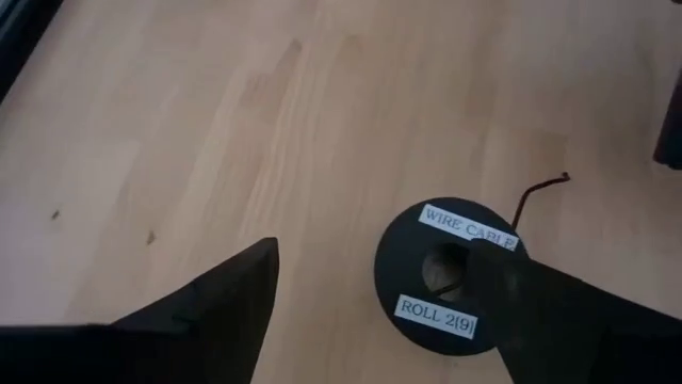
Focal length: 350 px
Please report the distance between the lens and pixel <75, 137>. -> Approx. 23.5 centimetres.
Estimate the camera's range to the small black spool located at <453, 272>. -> Approx. 15.4 centimetres.
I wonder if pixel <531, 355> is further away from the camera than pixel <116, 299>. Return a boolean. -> False
